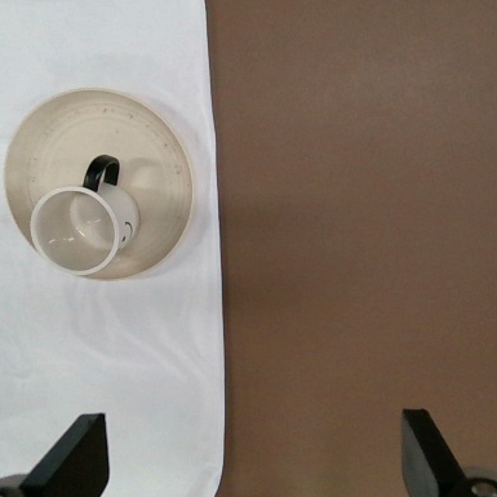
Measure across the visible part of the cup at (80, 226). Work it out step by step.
True size ≈ 11.4 cm
Endpoints: (43, 254), (127, 192)
Size in the image = sqrt((127 - 43)^2 + (254 - 192)^2) = 104 px
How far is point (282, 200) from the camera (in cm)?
61.0
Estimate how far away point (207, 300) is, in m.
0.63
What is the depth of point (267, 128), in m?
0.59
